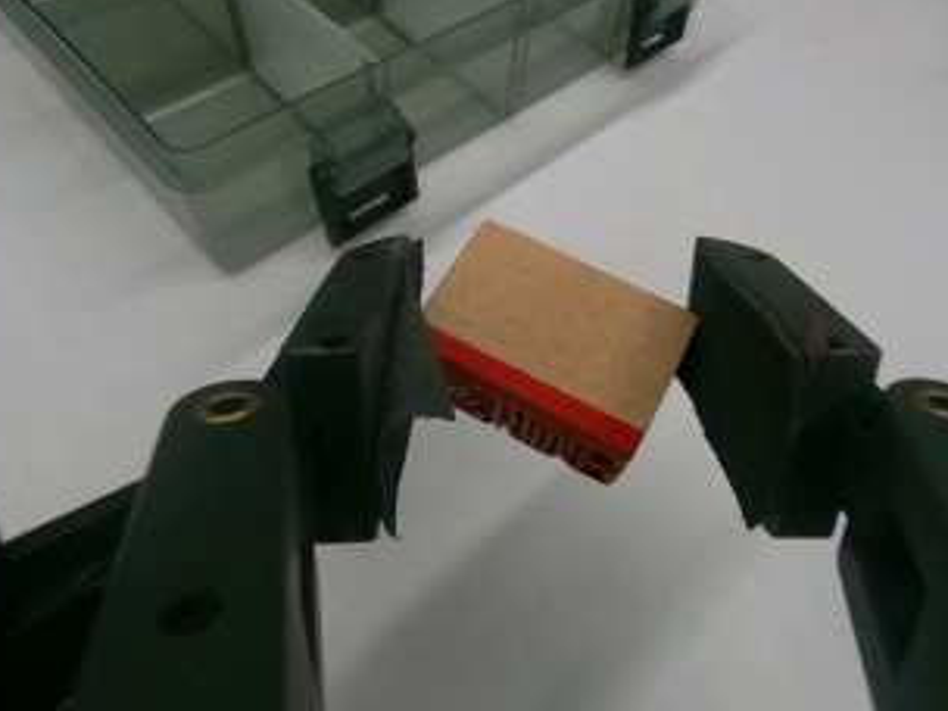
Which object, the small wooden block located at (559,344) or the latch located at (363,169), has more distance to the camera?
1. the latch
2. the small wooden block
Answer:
1
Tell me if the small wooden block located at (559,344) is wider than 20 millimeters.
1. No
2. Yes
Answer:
2
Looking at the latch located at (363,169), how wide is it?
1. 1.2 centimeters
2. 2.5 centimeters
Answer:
2
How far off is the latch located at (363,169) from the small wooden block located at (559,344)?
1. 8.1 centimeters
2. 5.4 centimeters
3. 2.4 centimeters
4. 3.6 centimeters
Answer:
1
